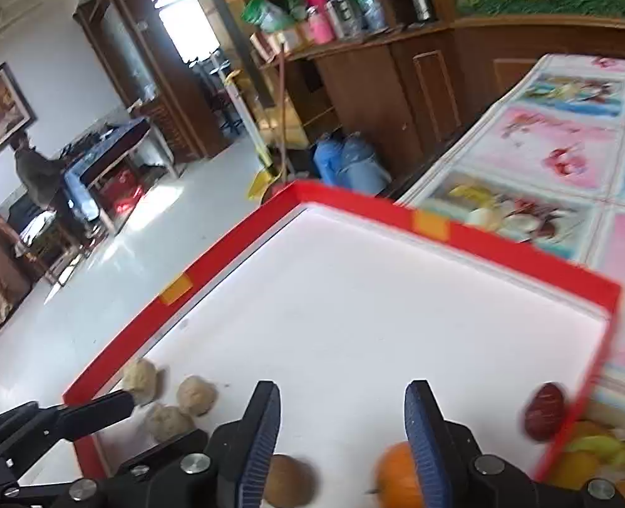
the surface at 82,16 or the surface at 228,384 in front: the surface at 228,384
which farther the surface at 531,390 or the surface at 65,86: the surface at 65,86
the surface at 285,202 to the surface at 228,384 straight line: 0.16 m
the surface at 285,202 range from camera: 0.32 m
